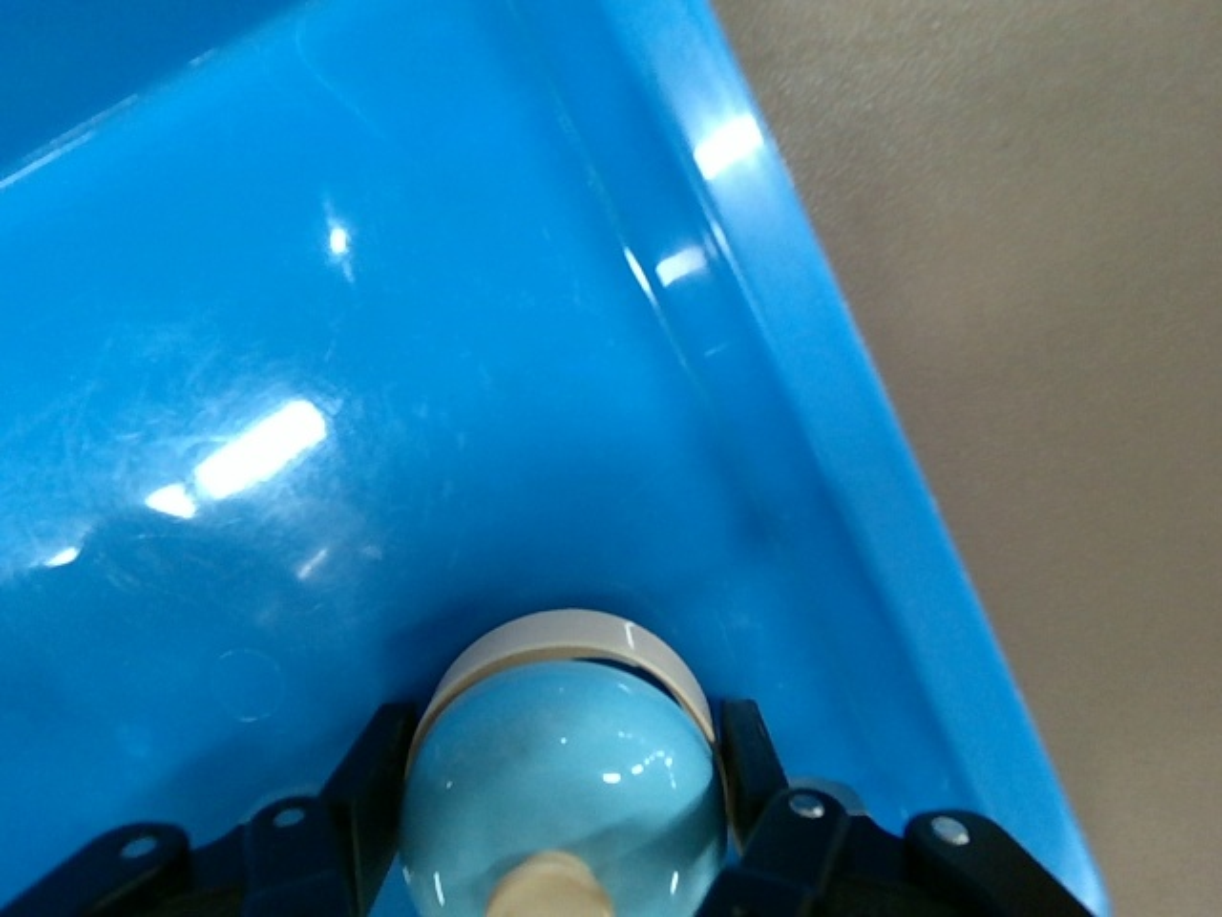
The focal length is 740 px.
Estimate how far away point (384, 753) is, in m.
0.133
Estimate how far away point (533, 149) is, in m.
0.138
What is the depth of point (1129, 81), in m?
0.141
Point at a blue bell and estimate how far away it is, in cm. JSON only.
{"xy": [564, 774], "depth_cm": 11.9}
